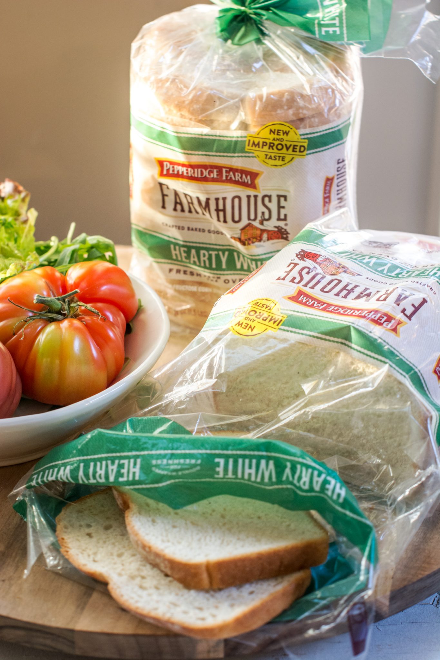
Operator: 1.7 centimetres wide hole, the new and improved taste badge seen at (276, 144) pass or not
Robot: no
Operator: Tell which is farther away: the new and improved taste badge seen at (276, 144) or the bread slice seen at (160, 590).
Robot: Probably the new and improved taste badge.
Operator: Between the bread slice seen at (160, 590) and the new and improved taste badge seen at (276, 144), what's the distance? No need to be exact.
Robot: Roughly 31 centimetres.
